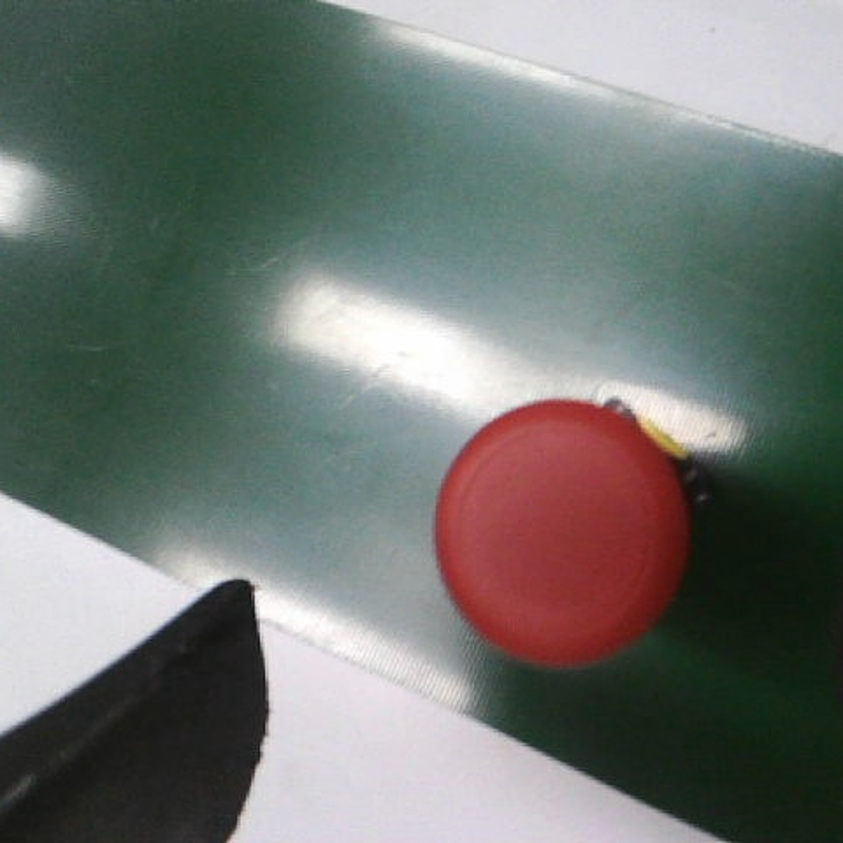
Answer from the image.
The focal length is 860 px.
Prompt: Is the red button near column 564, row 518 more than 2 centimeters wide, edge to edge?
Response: Yes

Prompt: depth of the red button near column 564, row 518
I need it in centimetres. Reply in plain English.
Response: The z-distance from the camera to the red button near column 564, row 518 is 12.8 centimeters.

